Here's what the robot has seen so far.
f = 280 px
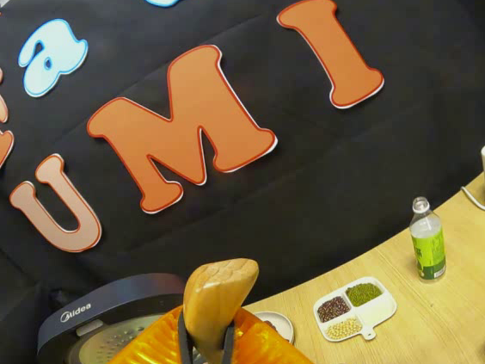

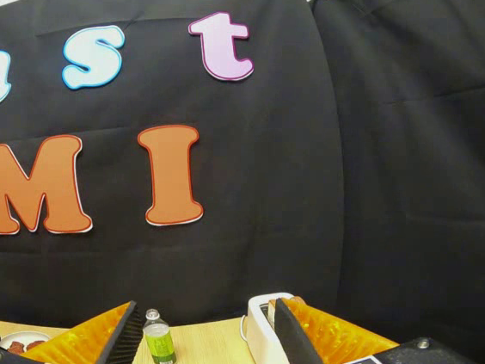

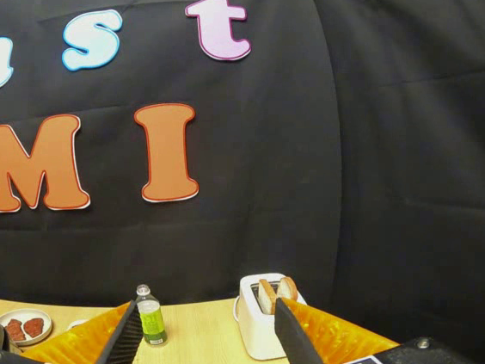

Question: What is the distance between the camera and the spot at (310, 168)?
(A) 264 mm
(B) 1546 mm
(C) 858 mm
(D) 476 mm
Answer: C

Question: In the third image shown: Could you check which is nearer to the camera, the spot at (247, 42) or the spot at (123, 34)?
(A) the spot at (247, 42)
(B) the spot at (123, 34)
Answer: B

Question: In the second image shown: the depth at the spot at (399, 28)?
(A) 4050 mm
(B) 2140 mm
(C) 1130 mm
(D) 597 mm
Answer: D

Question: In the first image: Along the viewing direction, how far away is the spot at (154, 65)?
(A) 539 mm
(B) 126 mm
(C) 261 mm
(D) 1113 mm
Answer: A

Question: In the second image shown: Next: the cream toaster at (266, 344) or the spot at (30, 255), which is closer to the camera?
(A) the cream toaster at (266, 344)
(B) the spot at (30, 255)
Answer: A

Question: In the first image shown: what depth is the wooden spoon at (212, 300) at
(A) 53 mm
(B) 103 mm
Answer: B

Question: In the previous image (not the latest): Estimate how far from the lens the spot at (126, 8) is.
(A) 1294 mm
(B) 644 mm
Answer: B

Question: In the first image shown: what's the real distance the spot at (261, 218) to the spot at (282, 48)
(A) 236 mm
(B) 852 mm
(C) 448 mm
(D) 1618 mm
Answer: C

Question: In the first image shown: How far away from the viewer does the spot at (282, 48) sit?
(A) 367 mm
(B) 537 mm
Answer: B

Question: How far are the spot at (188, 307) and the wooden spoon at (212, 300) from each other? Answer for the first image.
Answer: 12 mm.

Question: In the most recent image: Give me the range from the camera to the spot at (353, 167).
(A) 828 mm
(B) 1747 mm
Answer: A

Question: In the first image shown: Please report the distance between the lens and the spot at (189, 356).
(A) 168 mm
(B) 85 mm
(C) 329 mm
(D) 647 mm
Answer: B

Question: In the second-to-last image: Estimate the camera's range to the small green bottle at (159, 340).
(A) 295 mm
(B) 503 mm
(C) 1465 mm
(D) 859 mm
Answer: B

